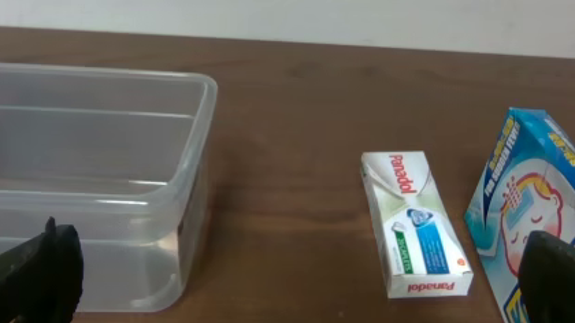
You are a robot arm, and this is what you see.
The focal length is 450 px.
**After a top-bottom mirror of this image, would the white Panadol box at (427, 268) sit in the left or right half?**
right

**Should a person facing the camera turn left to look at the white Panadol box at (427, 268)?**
yes

